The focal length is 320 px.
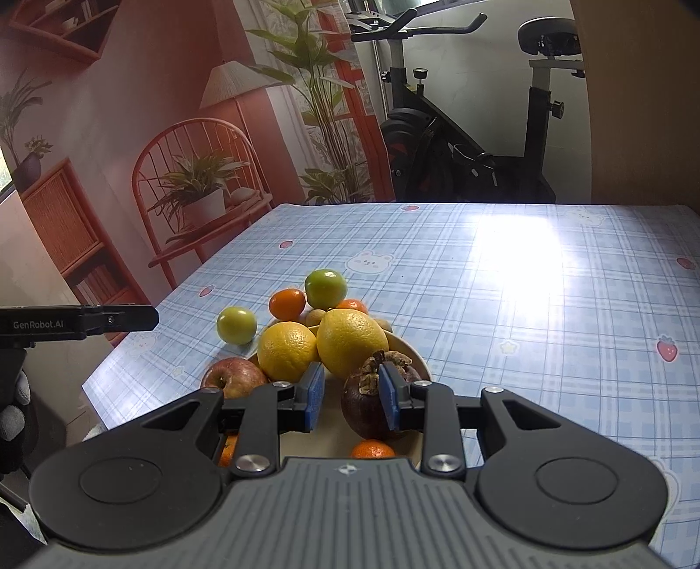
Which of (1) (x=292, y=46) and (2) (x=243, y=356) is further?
(1) (x=292, y=46)

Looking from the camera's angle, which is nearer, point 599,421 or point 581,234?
point 599,421

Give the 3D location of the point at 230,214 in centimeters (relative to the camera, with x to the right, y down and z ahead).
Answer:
(-38.6, -24.7, 101.4)

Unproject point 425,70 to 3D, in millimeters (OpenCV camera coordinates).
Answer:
(288, -812, 991)

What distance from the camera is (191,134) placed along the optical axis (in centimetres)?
84.3

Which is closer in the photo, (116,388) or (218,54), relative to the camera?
(116,388)

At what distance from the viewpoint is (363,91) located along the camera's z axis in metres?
1.10

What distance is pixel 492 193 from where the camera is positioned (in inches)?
41.14

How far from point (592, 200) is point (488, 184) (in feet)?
1.88

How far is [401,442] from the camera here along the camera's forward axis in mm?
212

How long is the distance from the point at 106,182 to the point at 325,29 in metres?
0.92

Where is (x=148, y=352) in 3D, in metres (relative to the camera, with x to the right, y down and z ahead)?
(-0.303, 0.097, 0.426)

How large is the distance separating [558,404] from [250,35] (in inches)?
47.47

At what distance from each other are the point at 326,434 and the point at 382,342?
0.09m

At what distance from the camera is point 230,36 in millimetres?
768

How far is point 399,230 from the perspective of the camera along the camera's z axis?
1.625 ft

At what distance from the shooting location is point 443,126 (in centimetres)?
107.4

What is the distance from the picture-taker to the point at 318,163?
3.695ft

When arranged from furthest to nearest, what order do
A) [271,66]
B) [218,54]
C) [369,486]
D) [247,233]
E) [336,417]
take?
[271,66]
[218,54]
[247,233]
[336,417]
[369,486]

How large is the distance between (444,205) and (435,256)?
0.537ft

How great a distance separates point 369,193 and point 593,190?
3.006 feet

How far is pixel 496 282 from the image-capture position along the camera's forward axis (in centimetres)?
33.7

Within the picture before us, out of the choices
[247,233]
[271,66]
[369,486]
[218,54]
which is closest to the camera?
[369,486]
